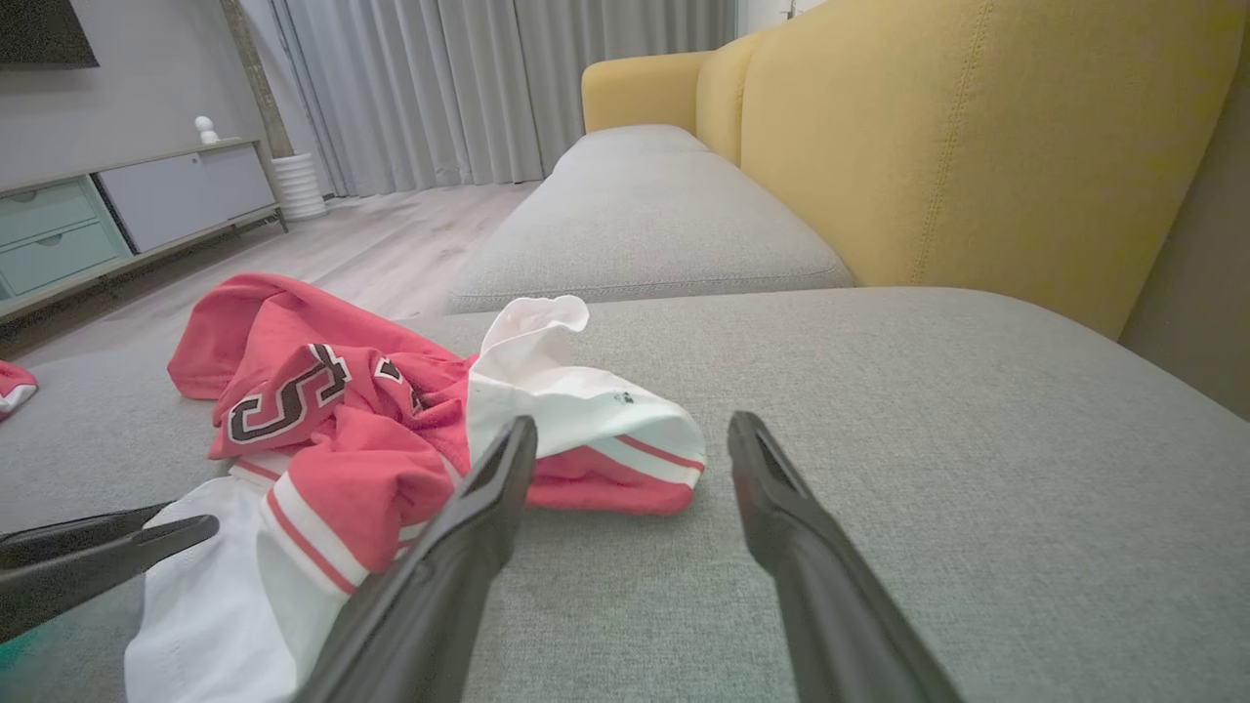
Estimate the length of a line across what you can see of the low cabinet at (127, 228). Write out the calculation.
True span ≈ 37.8 cm
Opposite edges: (106, 166), (140, 264)
Span in the image = √((140 - 106)² + (264 - 166)²) = 104 px
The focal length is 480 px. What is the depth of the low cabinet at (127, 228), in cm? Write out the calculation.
Distance = focal length · true span / span in the image = 480 · 37.8 / 104 = 174.5 cm
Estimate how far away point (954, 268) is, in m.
0.544
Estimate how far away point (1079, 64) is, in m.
0.427
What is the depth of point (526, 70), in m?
3.288
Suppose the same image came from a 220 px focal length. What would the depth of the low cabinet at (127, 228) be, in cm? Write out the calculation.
Distance = focal length · true span / span in the image = 220 · 37.8 / 104 = 80.0 cm
